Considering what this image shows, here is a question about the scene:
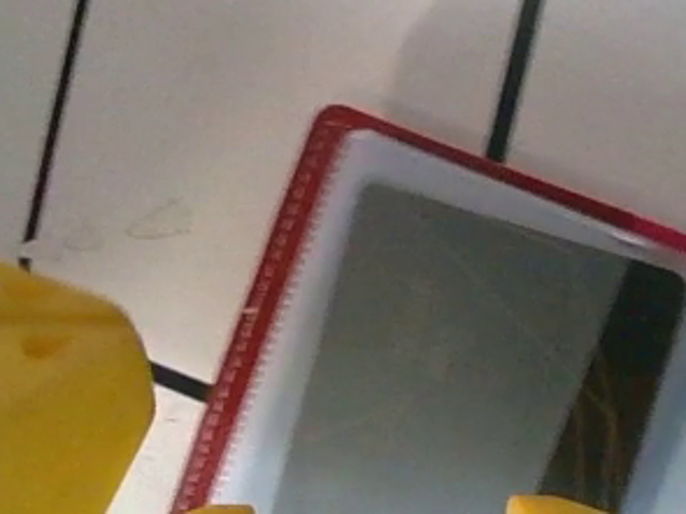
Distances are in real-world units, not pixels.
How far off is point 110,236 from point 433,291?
0.073 meters

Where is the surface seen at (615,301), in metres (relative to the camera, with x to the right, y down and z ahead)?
(0.042, 0.007, 0.142)

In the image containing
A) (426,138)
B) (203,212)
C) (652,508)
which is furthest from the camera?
(203,212)

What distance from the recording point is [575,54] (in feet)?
0.483

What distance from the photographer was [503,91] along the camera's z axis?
153 mm

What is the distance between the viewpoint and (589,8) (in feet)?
0.480

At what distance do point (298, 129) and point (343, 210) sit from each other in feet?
0.059

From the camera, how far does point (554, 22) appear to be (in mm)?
149

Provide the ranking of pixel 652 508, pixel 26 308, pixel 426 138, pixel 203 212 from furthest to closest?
1. pixel 203 212
2. pixel 426 138
3. pixel 652 508
4. pixel 26 308

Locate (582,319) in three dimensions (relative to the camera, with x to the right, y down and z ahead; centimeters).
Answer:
(3.8, 1.0, 14.4)

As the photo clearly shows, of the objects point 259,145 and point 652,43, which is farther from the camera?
point 259,145

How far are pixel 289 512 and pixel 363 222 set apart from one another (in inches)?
2.10

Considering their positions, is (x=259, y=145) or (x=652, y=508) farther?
(x=259, y=145)

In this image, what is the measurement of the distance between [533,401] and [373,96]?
6.0 cm

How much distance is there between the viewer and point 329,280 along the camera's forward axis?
0.167m

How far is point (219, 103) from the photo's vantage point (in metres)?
0.180

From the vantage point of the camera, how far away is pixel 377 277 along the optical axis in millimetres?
162

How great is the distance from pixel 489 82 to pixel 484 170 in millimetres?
15

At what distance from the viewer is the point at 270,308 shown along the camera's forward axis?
0.566ft

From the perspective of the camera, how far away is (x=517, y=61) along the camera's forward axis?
15.2 cm

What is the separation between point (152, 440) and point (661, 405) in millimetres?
99

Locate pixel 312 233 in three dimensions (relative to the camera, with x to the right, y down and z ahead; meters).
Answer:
(-0.005, -0.004, 0.169)
